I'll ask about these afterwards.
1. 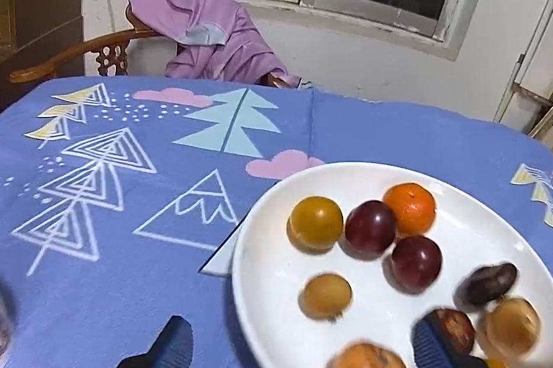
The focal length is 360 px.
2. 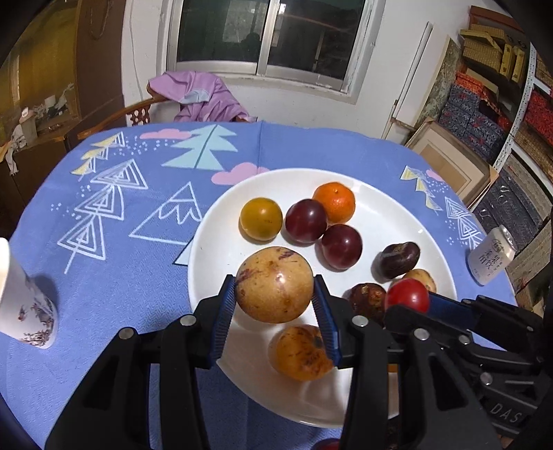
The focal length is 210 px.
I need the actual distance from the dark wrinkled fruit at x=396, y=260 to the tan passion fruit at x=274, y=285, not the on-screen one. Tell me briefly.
Somewhere around 13.1 cm.
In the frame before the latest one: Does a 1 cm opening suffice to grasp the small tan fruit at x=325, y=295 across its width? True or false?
false
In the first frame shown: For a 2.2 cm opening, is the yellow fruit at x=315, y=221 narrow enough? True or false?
false
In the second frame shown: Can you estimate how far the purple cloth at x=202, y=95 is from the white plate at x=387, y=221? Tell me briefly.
Straight line: 83.1 cm.
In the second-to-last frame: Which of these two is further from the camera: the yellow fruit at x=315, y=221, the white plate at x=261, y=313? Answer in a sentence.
The more distant is the yellow fruit.
